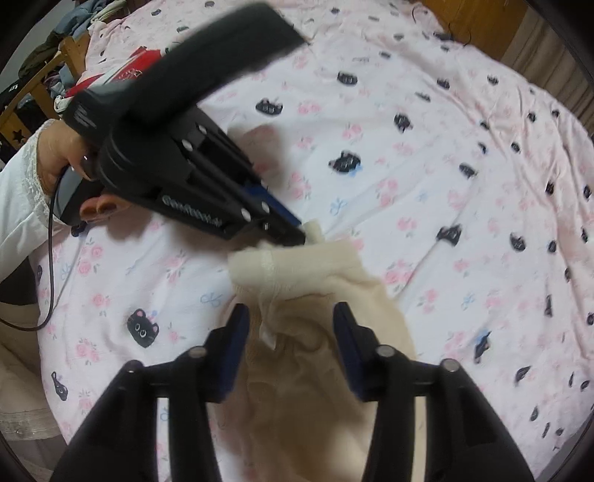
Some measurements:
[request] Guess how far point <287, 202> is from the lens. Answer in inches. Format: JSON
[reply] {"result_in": 7.7}
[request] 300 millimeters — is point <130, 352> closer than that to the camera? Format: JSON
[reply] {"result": true}
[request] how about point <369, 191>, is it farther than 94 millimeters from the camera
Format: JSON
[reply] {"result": true}
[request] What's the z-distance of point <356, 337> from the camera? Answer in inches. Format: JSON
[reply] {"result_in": 3.4}
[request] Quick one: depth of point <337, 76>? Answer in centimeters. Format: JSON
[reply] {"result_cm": 26.8}
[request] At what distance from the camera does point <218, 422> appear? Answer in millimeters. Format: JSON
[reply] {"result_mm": 125}
